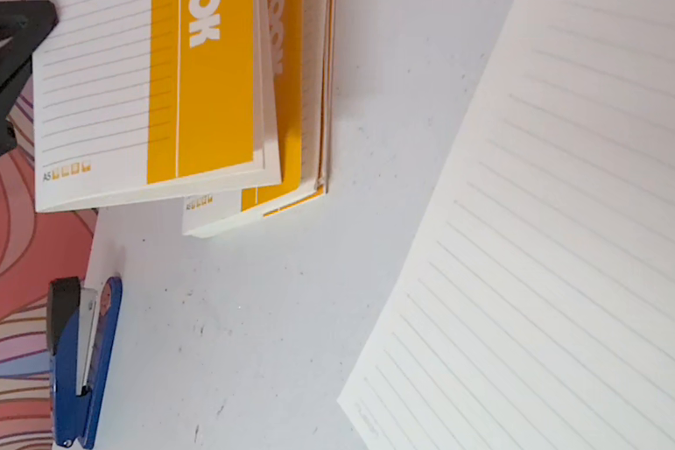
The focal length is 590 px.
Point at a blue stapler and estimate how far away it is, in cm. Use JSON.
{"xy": [79, 311], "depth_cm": 53.7}
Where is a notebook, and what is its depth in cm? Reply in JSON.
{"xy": [155, 95], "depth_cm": 31.5}
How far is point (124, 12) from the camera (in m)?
0.328
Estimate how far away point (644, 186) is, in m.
0.175
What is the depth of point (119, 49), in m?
0.327
